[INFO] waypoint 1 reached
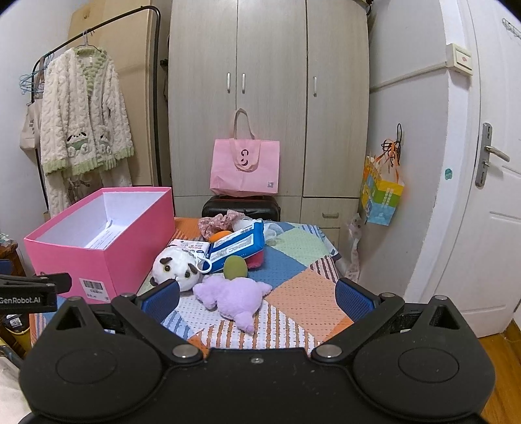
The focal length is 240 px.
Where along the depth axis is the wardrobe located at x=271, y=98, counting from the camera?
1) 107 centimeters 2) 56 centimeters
1
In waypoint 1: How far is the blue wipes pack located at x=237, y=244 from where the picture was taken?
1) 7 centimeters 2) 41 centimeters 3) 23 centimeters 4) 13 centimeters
2
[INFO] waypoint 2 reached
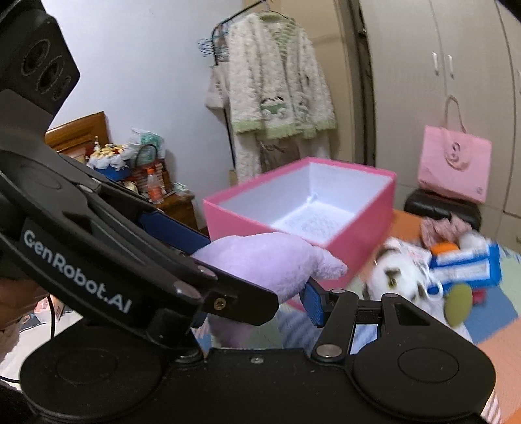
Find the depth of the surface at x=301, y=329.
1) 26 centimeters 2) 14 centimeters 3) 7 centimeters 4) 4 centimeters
1
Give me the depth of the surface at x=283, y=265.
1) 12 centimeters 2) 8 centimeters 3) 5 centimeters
1
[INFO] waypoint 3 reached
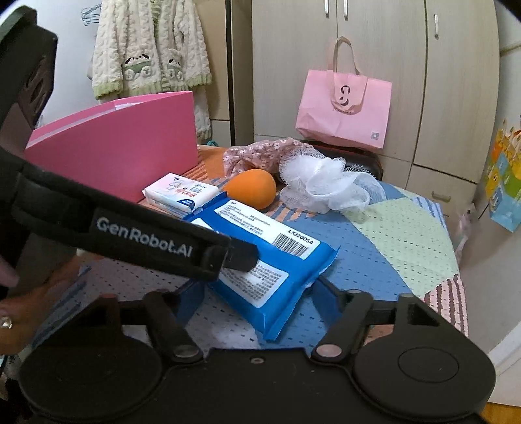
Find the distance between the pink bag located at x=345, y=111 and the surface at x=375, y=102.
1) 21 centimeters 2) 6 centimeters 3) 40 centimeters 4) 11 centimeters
4
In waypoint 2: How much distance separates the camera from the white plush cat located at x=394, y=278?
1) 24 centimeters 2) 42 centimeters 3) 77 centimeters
1
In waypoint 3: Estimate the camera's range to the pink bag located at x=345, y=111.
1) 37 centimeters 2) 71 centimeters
2
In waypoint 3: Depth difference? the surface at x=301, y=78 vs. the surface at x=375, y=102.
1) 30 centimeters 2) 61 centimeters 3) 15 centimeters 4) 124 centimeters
3
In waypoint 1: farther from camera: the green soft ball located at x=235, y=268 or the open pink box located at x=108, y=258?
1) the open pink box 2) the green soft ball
2
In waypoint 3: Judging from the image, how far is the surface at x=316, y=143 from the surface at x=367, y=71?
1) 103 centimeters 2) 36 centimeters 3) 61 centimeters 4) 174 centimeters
2
